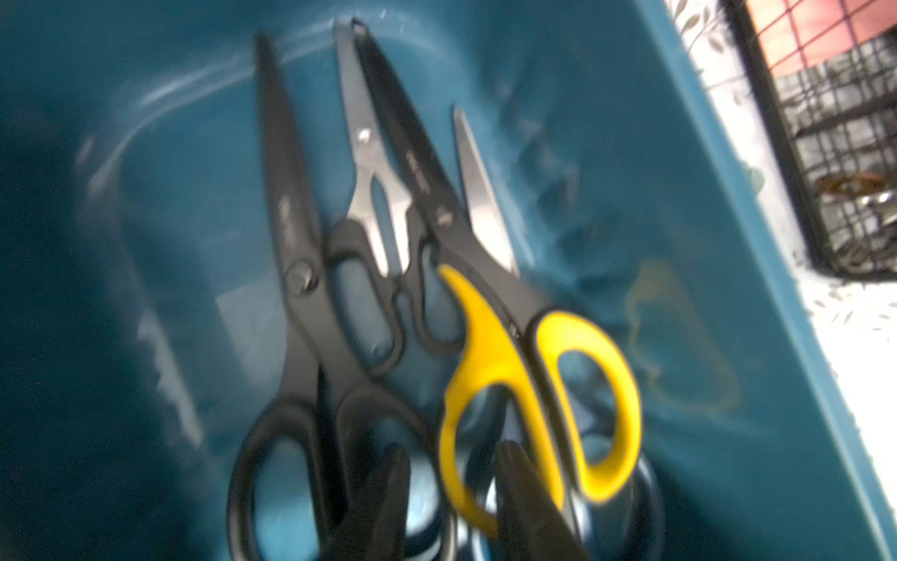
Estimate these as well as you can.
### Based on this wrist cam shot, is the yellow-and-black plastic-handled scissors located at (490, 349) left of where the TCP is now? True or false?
false

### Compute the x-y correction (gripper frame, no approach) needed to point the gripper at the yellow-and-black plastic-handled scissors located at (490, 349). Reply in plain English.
To center the yellow-and-black plastic-handled scissors located at (490, 349) on the tool axis, the gripper moves 1.2 cm to the right and 3.4 cm up.

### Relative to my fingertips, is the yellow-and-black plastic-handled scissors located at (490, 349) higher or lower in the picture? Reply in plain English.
In the picture, the yellow-and-black plastic-handled scissors located at (490, 349) appears higher than the fingertips.

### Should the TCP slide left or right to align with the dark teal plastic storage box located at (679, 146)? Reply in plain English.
From the hand's current position, the dark teal plastic storage box located at (679, 146) is to the right.

